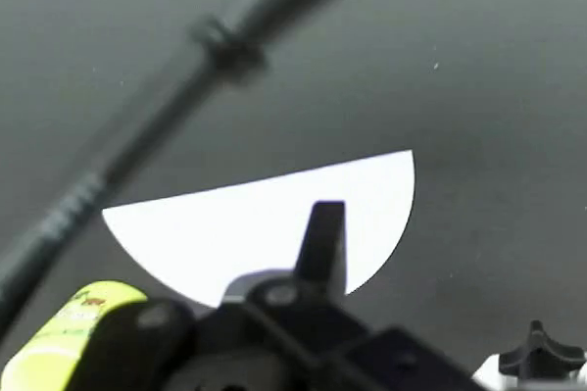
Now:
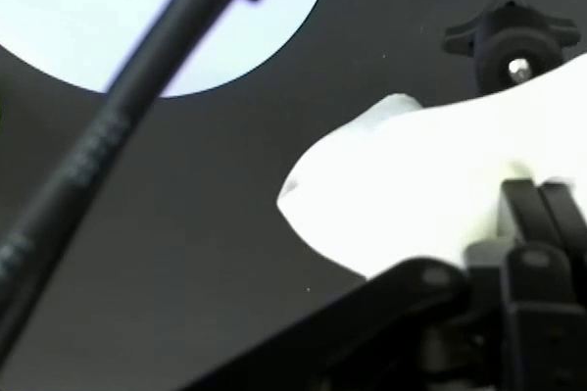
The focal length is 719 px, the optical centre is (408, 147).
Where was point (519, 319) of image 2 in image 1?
on the gripper
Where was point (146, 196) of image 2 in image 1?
hidden
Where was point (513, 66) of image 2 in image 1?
out of view
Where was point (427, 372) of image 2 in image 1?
on the gripper
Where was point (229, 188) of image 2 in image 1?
hidden
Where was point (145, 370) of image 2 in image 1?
out of view
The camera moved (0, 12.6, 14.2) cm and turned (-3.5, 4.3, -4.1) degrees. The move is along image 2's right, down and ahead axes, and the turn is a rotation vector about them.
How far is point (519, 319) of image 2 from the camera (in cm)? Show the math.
In image 1: it moves with the camera, so can't triangulate
Depth ≈ 10.2 cm
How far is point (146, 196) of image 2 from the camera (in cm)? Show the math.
In image 1: hidden, so can't triangulate
Depth ≈ 49.7 cm
